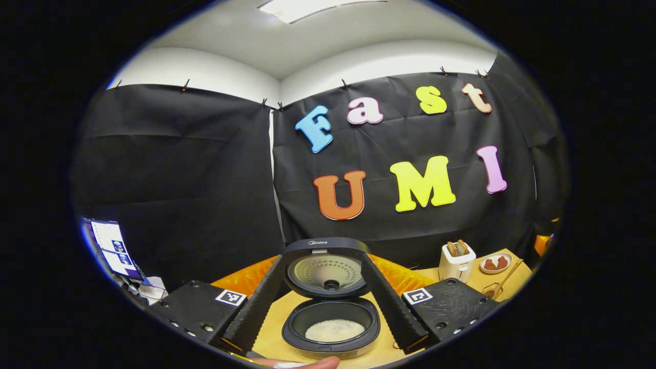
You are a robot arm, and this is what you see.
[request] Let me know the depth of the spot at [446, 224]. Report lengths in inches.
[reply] 24.7 inches
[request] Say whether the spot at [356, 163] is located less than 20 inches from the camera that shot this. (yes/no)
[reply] no
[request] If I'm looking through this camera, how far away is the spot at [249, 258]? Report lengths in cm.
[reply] 79.9 centimeters
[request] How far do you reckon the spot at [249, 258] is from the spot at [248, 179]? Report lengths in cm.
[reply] 54.3 centimeters
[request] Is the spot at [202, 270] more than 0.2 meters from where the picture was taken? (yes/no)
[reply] yes
